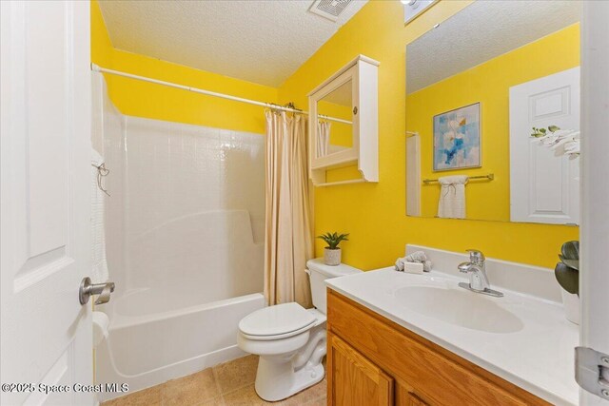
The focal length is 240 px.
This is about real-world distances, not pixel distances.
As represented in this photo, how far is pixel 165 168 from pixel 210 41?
1.08m

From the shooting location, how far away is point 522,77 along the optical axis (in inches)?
33.1

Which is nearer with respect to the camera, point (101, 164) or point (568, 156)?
point (568, 156)

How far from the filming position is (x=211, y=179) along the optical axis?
2252 mm

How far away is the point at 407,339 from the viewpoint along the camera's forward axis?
671 mm

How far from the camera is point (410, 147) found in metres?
1.20

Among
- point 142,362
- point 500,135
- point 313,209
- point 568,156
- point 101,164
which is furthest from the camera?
point 313,209

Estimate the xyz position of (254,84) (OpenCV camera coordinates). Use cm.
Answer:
(-51, -121, 243)

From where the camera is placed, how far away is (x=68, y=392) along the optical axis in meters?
0.51

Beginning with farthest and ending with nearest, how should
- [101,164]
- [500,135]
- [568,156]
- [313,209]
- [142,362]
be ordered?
[313,209] > [142,362] > [101,164] > [500,135] > [568,156]

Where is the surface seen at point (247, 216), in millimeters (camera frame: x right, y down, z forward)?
(-564, 133, 2381)

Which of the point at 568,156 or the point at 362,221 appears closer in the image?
the point at 568,156

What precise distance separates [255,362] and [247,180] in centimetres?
156

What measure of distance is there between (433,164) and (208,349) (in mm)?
1801

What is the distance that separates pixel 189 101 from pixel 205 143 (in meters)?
0.39

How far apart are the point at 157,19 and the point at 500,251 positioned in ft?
7.54

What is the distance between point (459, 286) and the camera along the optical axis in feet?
3.00

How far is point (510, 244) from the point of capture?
0.87 m

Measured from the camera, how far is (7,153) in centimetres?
35

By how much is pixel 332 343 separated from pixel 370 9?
178 cm

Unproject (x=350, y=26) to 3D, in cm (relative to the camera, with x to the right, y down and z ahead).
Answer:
(30, -115, 156)

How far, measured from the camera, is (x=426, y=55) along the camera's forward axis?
44.4 inches

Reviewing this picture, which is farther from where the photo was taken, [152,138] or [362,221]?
[152,138]
